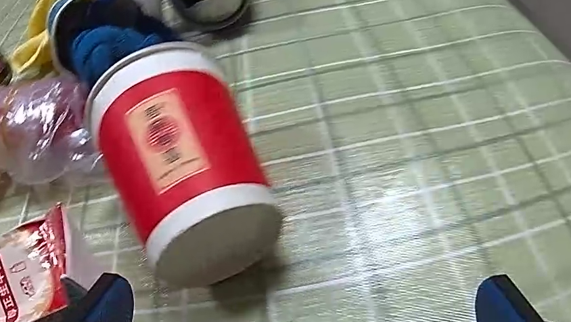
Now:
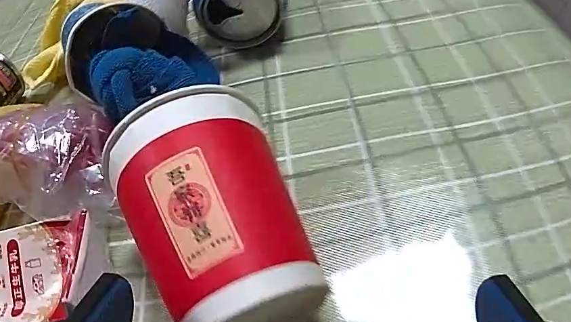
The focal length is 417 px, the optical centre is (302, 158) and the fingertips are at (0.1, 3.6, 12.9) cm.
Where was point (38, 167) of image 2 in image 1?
[25, 137]
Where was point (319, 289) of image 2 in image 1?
[274, 213]
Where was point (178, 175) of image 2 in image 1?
[152, 112]
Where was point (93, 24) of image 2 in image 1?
[76, 9]
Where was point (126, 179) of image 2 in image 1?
[106, 120]
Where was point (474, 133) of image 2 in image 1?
[425, 94]
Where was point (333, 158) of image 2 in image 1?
[292, 118]
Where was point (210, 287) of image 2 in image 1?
[176, 201]
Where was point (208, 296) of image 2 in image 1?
[174, 210]
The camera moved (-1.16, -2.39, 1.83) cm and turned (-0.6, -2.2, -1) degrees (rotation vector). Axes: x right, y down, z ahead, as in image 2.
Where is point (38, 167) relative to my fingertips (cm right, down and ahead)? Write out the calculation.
Match in image 1: (25, 137)
Lens distortion: too large to triangulate
Estimated depth: about 17.8 cm
Right of the camera: about -13.2 cm
Down from the camera: about 0.4 cm
Offset = (right, down, depth) - fingertips = (-13.2, 0.4, 17.8) - (0.1, 3.6, 12.9) = (-13.3, -3.2, 4.9) cm
Is that point where the fingertips would close? no
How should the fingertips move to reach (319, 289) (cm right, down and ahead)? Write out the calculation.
Match in image 1: (274, 213)
Lens distortion: small
With the camera's turn undone = (274, 213) rotated by (0.6, 2.2, 1) degrees = (289, 208)
Disparity in y = 208 - 289 = -81 px
Pixels from centre = 208 - 158 = 50 px
Depth = (focal length * move down - pixels from centre * move ahead) / disparity = (417 * (-2.39) - 50 * 1.83) / (-81) = (-996.63 - 91.5) / (-81) = -1088.13 / (-81) = 13.4 cm
Right of the camera: about 0.6 cm
Down from the camera: about 4.4 cm
Offset = (right, down, depth) - fingertips = (0.6, 4.4, 13.4) - (0.1, 3.6, 12.9) = (0.5, 0.8, 0.5) cm
Is that point where the fingertips would close? yes
